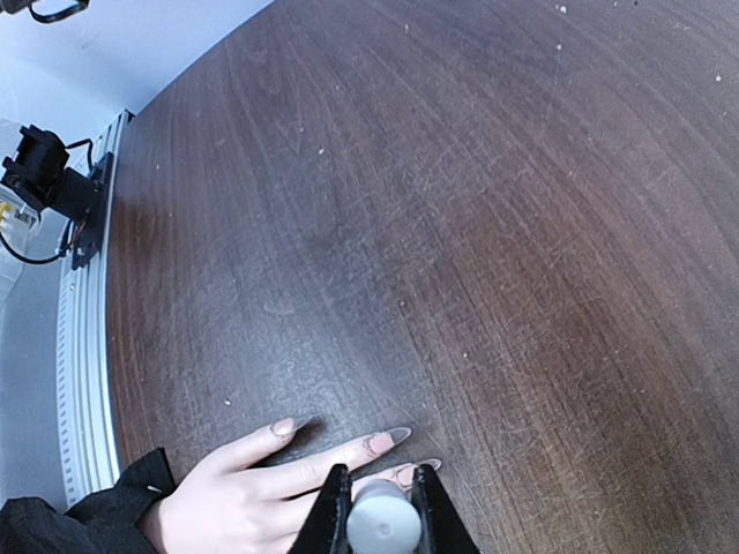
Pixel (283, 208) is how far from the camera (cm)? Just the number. 28.4
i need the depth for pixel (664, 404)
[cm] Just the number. 14.3
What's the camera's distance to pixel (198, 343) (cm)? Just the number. 27.4
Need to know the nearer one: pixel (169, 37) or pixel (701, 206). pixel (701, 206)
